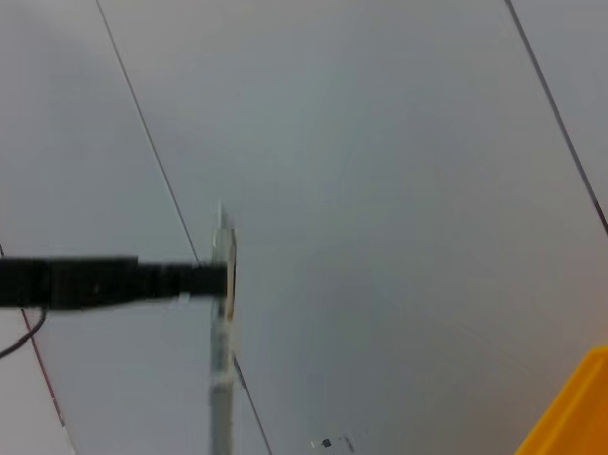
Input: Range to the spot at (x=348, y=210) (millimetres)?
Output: The distance from the camera to the spot at (x=348, y=210) is 542 mm.
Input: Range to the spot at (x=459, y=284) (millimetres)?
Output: The distance from the camera to the spot at (x=459, y=284) is 493 mm.
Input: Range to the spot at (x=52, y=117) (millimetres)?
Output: The distance from the camera to the spot at (x=52, y=117) is 784 mm.
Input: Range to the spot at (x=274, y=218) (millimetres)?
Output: The distance from the camera to the spot at (x=274, y=218) is 593 mm.
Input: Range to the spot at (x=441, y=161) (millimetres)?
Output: The distance from the camera to the spot at (x=441, y=161) is 484 mm.
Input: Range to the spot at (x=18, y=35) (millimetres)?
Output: The distance from the camera to the spot at (x=18, y=35) is 802 mm.
